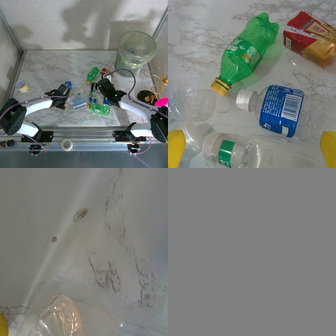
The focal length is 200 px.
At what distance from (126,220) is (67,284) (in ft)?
0.146

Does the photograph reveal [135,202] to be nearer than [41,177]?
No

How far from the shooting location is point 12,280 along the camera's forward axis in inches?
3.40

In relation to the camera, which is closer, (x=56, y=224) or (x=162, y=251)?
(x=56, y=224)

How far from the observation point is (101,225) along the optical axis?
9.4 centimetres

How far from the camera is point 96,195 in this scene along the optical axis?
8.8 centimetres

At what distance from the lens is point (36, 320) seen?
99 millimetres

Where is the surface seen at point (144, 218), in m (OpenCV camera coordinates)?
(0.033, -0.018, 0.103)

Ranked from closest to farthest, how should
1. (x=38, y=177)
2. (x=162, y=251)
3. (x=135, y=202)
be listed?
(x=38, y=177)
(x=135, y=202)
(x=162, y=251)

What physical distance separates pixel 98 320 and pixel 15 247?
68 millimetres

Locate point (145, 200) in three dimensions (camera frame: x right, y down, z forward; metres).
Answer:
(0.032, -0.027, 0.099)

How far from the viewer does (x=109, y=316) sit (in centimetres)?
12.1

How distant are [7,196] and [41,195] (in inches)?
0.48

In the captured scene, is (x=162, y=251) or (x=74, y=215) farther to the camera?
(x=162, y=251)

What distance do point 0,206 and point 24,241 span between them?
0.016 metres

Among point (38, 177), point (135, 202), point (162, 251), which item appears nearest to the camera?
point (38, 177)

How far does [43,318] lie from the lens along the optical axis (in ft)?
0.330

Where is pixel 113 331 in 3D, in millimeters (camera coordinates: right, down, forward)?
(20, 54, 127)

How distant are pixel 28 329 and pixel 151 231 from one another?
0.085 metres

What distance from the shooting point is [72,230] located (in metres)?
0.089

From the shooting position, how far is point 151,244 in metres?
0.113

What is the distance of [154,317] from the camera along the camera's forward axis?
144 mm
